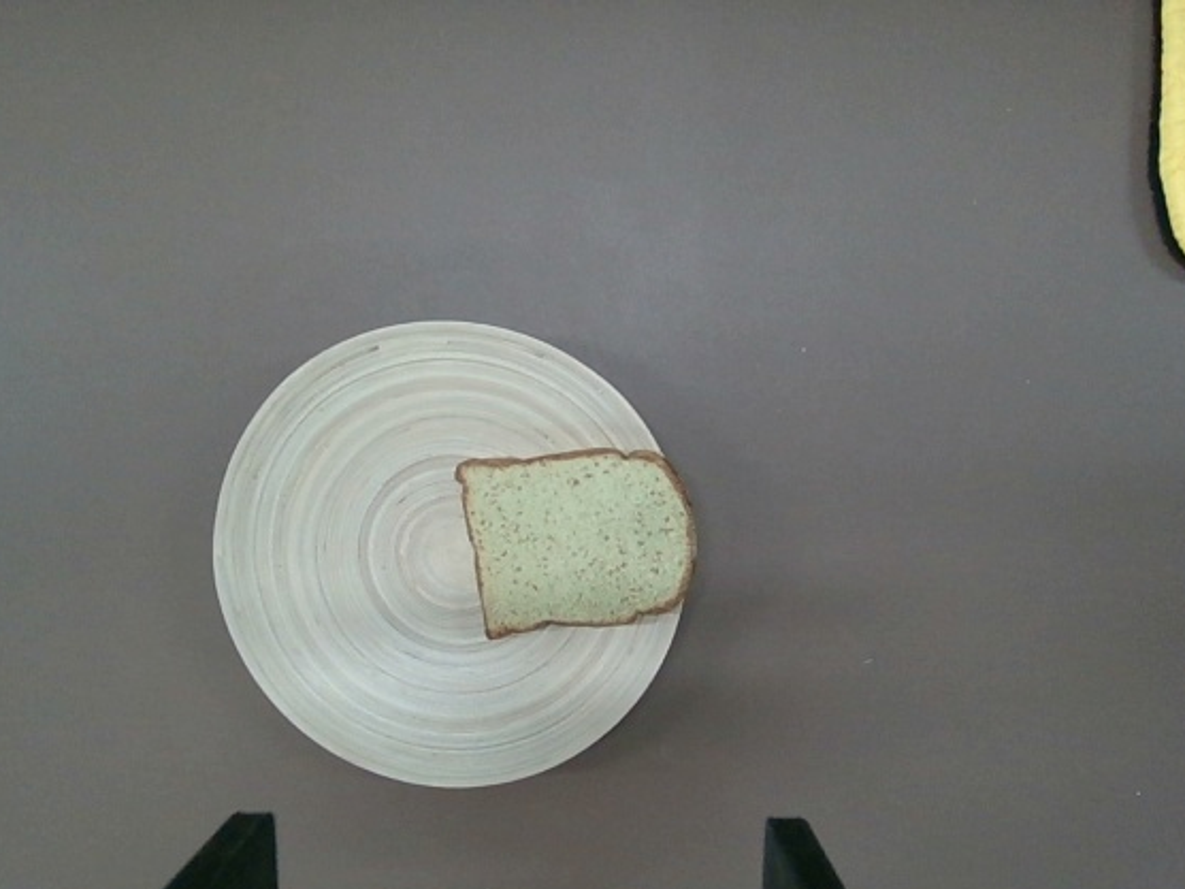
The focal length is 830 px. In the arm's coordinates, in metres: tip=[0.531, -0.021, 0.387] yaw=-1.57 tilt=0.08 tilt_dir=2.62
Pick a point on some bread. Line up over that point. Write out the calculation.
Bread: at (580, 534)
Spot straight below the gripper: (581, 533)
Offset right in the picture ≈ -0.001 m
Offset up in the picture ≈ 0.000 m
Picture right, in the arm's axes = (cos(yaw), sin(yaw)) = (cos(-1.57), sin(-1.57)) = (0.001, -1.000)
Picture up, in the arm's axes = (-sin(yaw), cos(yaw)) = (1.000, 0.001)
Move = offset right × picture right + offset up × picture up = -0.001 × (0.001, -1.000) + 0.000 × (1.000, 0.001) = (0.000, 0.001) m
New position = tip + move = (0.531, -0.021) + (0.000, 0.001) = (0.531, -0.020) m
Length of the move = √(0.000² + 0.001²) = 0.001 m
Lined up before moving (within 0.02 m)? 0.001 < 0.02, so yes
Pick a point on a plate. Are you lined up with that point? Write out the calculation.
Plate: at (344, 555)
Spot straight below the gripper: (581, 533)
Offset right in the picture ≈ -0.159 m
Offset up in the picture ≈ -0.018 m
Picture right, in the arm's axes = (cos(yaw), sin(yaw)) = (cos(-1.57), sin(-1.57)) = (0.001, -1.000)
Picture up, in the arm's axes = (-sin(yaw), cos(yaw)) = (1.000, 0.001)
Move = offset right × picture right + offset up × picture up = -0.159 × (0.001, -1.000) + (-0.018) × (1.000, 0.001) = (-0.018, 0.159) m
New position = tip + move = (0.531, -0.021) + (-0.018, 0.159) = (0.513, 0.138) m
Length of the move = √((-0.018)² + 0.159²) = 0.160 m
Lined up (within 0.02 m)? 0.160 ≥ 0.02, so no
